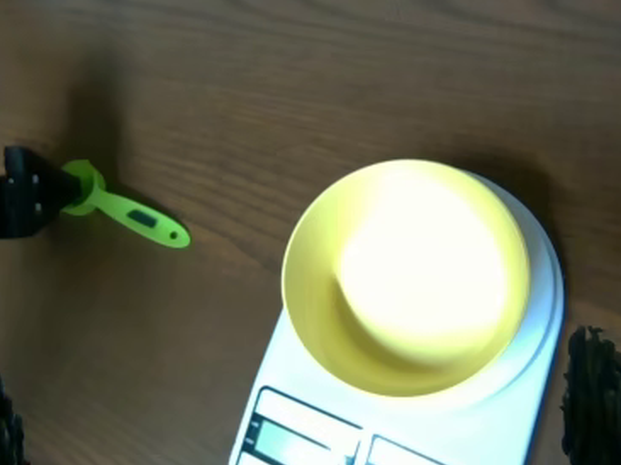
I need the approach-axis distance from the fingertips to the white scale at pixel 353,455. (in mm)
149

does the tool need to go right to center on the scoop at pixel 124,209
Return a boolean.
False

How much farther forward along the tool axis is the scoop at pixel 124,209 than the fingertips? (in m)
0.330

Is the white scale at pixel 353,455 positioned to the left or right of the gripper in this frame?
right

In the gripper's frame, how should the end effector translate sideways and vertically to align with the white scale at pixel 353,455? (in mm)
44 right, then 176 down

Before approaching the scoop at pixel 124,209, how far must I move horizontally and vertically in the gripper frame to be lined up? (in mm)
120 left, then 108 down

